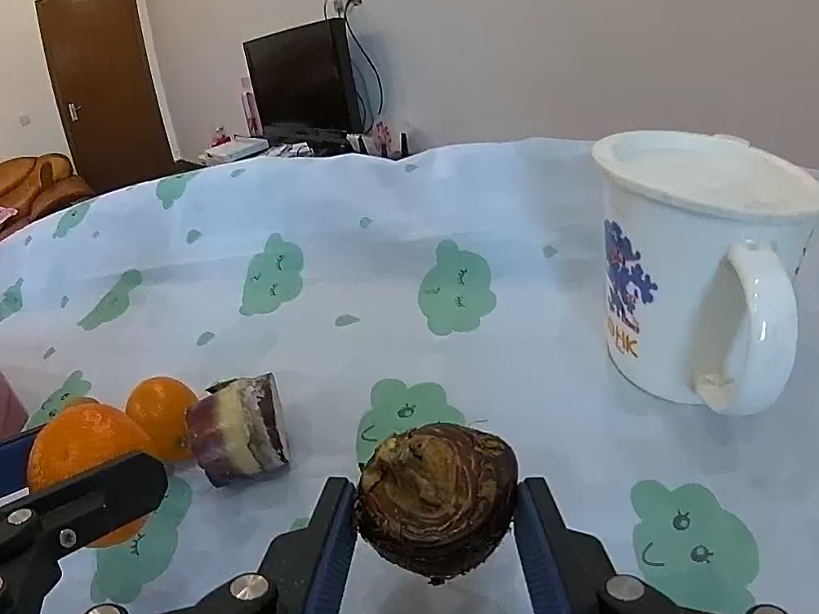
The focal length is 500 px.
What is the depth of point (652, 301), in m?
0.176
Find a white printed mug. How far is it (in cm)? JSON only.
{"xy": [696, 273], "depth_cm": 15.5}
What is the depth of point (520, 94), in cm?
121.0
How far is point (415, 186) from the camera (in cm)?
30.2
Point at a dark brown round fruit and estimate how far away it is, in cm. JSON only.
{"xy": [436, 501], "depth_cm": 11.0}
